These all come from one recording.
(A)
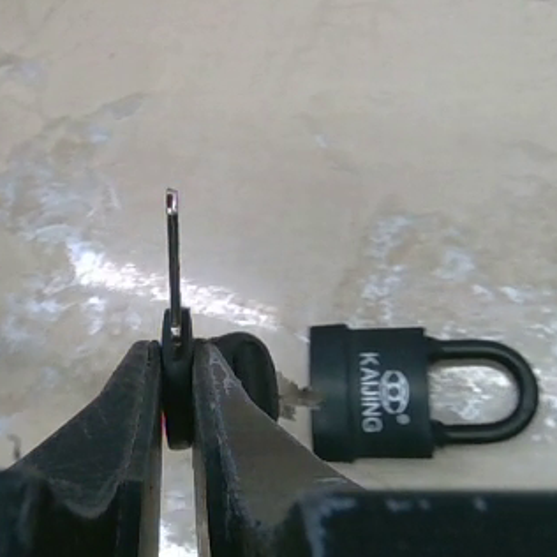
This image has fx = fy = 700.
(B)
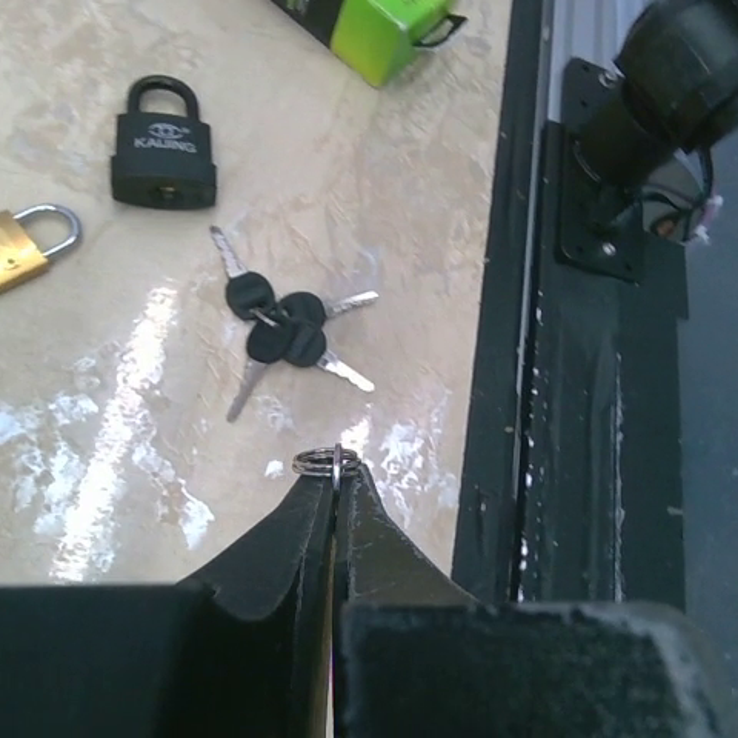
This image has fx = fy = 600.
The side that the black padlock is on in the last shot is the left.
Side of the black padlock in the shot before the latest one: right.
